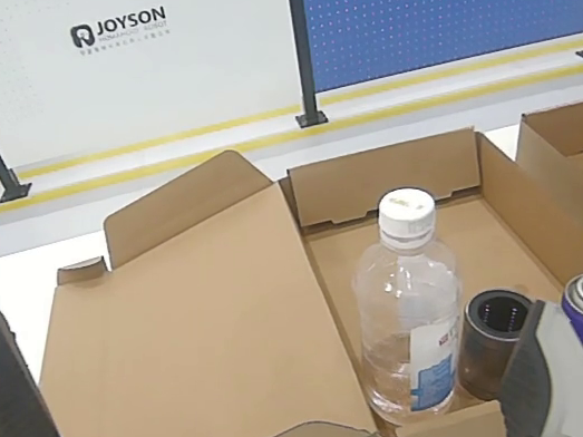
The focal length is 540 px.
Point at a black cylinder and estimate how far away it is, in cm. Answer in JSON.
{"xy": [494, 313], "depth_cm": 38.2}
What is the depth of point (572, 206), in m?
0.510
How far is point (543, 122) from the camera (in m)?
0.572
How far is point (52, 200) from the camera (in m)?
2.361
